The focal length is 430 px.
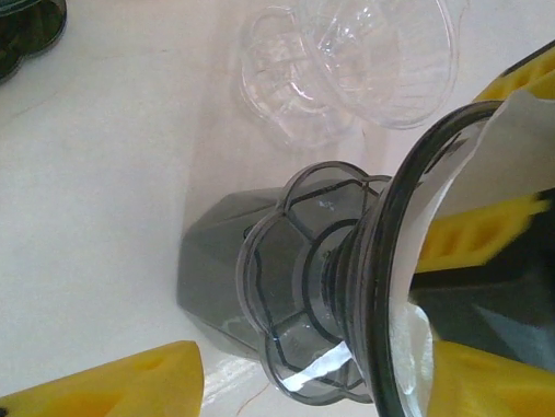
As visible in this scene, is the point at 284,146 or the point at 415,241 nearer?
the point at 415,241

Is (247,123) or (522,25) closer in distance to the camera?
(247,123)

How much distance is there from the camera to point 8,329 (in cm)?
19.9

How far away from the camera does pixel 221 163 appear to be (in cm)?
25.3

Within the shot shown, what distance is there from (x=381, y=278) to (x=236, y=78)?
0.673 feet

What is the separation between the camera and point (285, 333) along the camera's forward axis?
15.4 cm

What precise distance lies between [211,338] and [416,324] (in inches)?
7.02

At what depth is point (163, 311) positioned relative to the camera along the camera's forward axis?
0.761ft

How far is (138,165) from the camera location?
23.1 centimetres

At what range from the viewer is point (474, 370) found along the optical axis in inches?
2.91

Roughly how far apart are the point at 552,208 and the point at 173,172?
19.3cm

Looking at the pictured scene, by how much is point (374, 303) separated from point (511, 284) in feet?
0.091

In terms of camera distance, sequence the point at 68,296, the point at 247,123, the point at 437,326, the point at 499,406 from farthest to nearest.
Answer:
the point at 247,123 > the point at 68,296 > the point at 437,326 > the point at 499,406

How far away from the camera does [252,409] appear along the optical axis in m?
0.251

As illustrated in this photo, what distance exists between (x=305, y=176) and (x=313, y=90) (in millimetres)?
141

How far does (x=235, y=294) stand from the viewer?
0.167 meters

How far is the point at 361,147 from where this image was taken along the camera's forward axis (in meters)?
0.304

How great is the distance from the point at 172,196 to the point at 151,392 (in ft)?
0.575

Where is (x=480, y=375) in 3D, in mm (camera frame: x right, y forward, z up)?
(35, 72, -29)

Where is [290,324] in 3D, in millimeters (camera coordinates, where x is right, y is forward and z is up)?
(5, 155, -41)

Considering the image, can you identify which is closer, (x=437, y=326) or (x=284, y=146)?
(x=437, y=326)

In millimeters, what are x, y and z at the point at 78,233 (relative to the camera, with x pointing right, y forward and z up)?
(-97, 215, -12)

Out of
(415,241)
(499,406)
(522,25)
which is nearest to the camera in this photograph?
(499,406)
